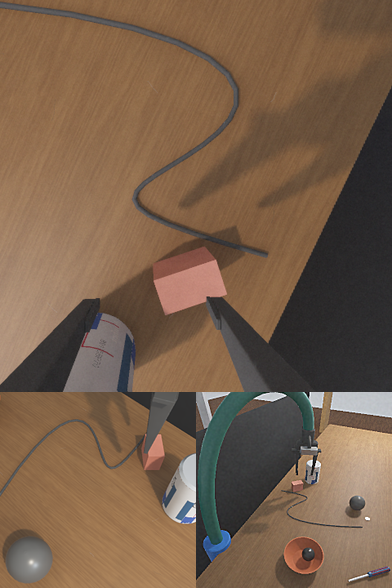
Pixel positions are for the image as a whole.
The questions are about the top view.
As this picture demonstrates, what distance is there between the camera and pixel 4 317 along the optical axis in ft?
0.707

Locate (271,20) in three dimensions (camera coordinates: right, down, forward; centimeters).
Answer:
(6.7, -16.2, 24.9)

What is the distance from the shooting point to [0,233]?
0.212 m

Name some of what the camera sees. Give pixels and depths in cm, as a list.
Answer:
- block (187, 280): 20.1 cm

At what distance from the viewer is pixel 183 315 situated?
246mm

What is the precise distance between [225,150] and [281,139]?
5.5 centimetres

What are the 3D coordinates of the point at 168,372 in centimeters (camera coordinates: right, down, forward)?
(-2.9, 17.1, 24.6)

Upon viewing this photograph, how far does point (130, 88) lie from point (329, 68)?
0.188 m

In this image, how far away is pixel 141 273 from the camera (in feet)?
0.777

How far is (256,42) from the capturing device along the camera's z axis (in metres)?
0.247

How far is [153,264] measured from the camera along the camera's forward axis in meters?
0.237

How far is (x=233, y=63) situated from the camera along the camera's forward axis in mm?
244

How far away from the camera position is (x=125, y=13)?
0.734ft
